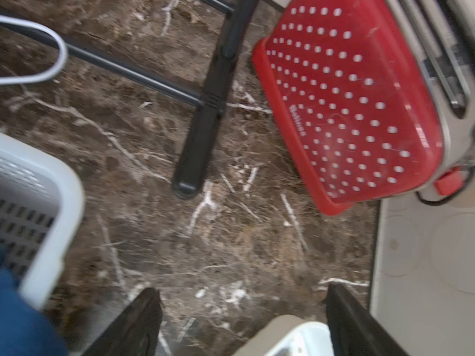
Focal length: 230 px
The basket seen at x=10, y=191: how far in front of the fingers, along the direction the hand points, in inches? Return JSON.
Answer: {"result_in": 5.5}
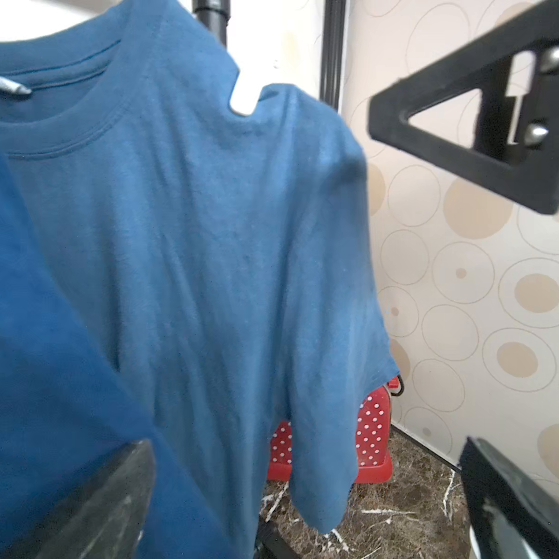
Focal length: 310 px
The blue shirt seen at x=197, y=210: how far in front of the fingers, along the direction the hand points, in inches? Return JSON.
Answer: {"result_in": 5.5}
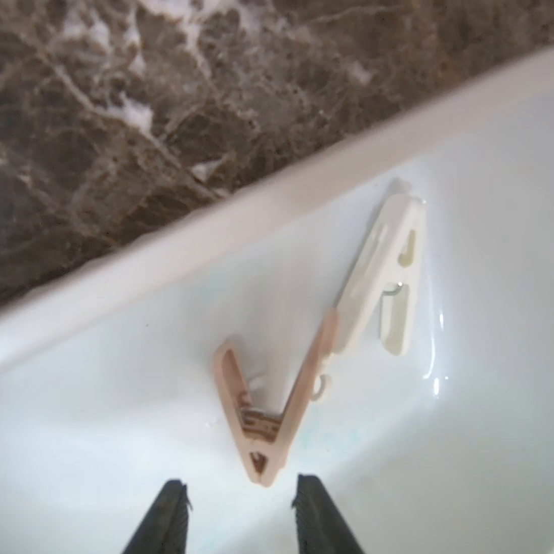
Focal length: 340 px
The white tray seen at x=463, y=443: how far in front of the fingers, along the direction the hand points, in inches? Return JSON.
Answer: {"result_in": 1.9}
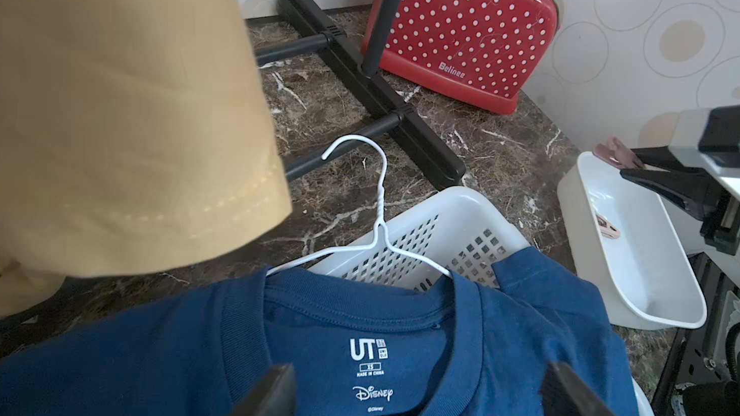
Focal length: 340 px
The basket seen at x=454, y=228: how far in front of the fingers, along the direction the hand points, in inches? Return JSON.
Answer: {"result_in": 9.3}
